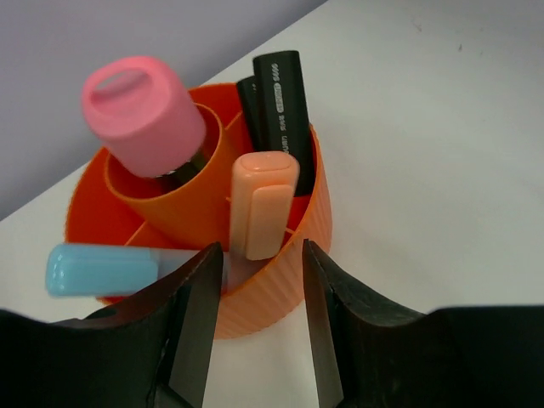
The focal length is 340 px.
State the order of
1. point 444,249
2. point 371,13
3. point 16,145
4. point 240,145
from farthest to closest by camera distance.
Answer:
point 371,13 → point 16,145 → point 444,249 → point 240,145

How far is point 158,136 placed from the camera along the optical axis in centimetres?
13.1

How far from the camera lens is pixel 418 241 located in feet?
0.730

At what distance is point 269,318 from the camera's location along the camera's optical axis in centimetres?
18.0

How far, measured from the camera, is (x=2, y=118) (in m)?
0.316

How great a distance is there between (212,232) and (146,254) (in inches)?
1.56

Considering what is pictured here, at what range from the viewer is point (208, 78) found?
401 millimetres

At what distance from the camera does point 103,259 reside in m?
0.124

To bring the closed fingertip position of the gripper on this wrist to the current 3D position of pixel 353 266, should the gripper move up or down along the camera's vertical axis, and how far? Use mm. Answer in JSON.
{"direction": "down", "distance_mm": 21}

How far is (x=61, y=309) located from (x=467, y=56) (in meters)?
0.411

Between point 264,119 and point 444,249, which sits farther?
point 444,249

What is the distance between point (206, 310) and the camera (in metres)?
0.109

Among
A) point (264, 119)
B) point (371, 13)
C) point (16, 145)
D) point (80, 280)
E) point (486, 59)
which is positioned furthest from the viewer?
point (371, 13)

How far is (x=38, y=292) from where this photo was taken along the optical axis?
11.26 inches

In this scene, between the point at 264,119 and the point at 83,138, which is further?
the point at 83,138

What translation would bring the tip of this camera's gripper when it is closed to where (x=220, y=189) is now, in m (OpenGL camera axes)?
(-0.020, 0.027, -0.008)

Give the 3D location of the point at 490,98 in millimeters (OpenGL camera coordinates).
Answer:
(175, 88, -268)

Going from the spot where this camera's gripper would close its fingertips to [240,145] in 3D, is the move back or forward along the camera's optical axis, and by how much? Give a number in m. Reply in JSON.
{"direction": "forward", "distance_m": 0.043}

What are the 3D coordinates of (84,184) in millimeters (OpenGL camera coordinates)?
(-112, 13, -198)

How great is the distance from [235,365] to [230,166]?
13.1 cm

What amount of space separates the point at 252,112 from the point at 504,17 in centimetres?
29.3

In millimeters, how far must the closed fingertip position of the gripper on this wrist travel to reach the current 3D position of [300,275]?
33

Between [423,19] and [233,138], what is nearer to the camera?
[233,138]

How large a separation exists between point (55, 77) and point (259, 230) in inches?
12.01

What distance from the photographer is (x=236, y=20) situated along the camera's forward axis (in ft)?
1.241

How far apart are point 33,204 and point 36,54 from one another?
149 millimetres

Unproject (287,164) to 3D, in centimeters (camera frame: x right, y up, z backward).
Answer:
(0.5, 1.5, -12.2)
